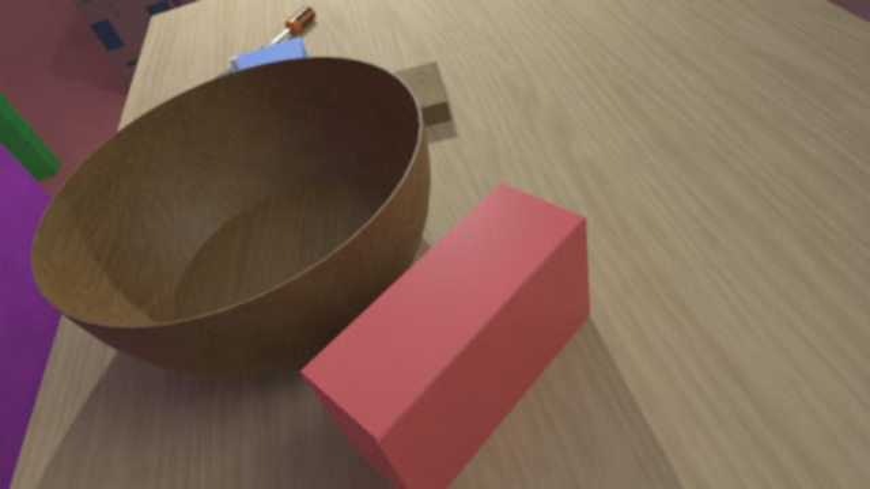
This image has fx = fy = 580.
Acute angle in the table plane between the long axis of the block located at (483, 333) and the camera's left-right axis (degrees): 47
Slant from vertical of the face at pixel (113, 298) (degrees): 22
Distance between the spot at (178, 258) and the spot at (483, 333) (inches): 11.1
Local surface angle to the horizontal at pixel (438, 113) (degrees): 90
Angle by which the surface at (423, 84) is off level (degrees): 0
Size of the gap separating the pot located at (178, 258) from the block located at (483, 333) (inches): 0.9
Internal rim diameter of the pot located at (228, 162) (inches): 9.1
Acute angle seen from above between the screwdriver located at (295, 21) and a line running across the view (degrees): 63
